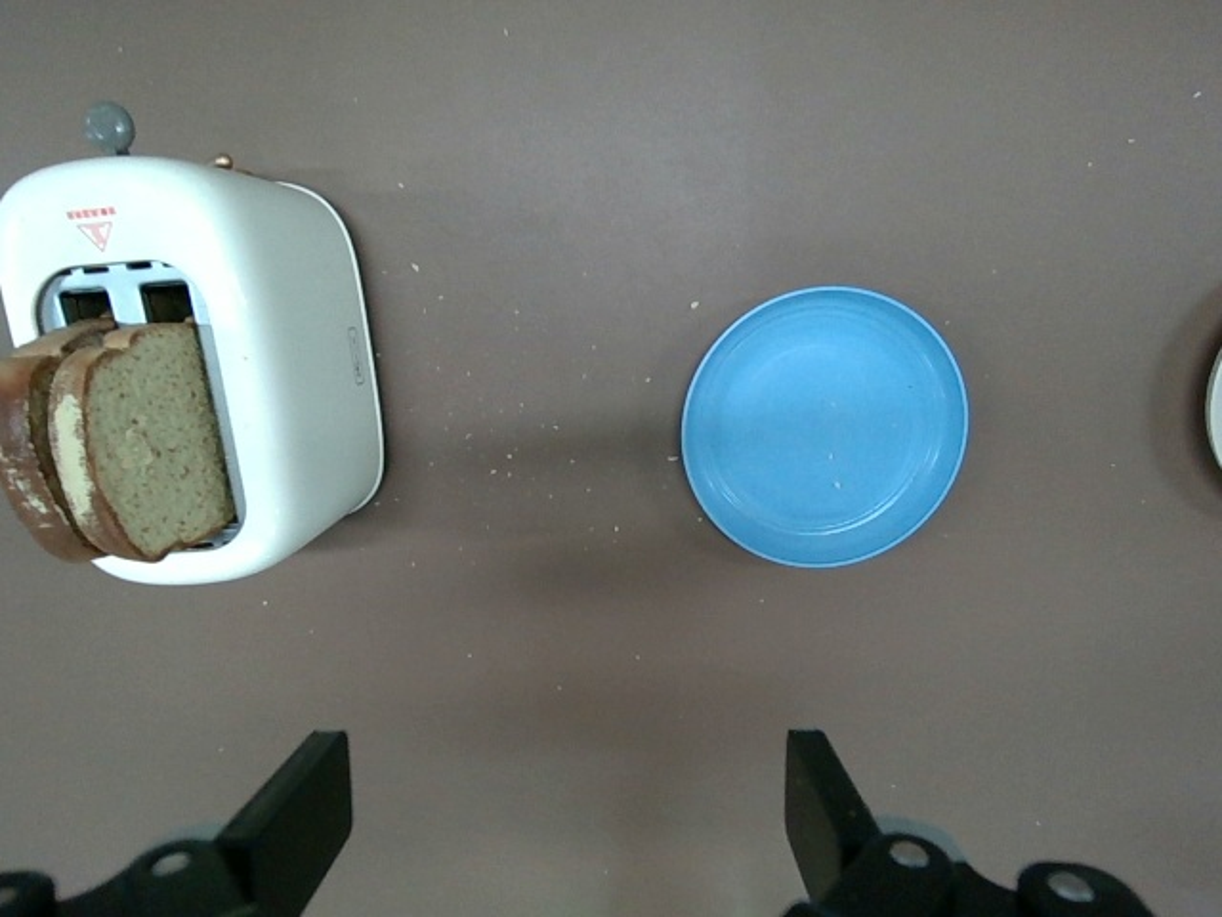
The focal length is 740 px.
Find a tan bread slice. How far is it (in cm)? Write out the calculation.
Pixel: (138, 449)
Edges: (111, 333), (162, 556)
Span in the image = √((162 - 111)² + (556 - 333)²) = 229 px
Physical span ≈ 10.6 cm
Depth = focal length × physical span / span in the image = 740 × 10.6 / 229 = 34.3 cm
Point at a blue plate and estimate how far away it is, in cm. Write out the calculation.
Pixel: (825, 411)
Edges: (682, 426), (967, 426)
Span in the image = 967 - 682 = 285 px
Physical span ≈ 19.8 cm
Depth = focal length × physical span / span in the image = 740 × 19.8 / 285 = 51.4 cm
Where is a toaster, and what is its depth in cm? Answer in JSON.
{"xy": [138, 239], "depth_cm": 35.8}
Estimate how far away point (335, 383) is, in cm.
45.3
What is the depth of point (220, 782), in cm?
62.2
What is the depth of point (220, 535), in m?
0.400
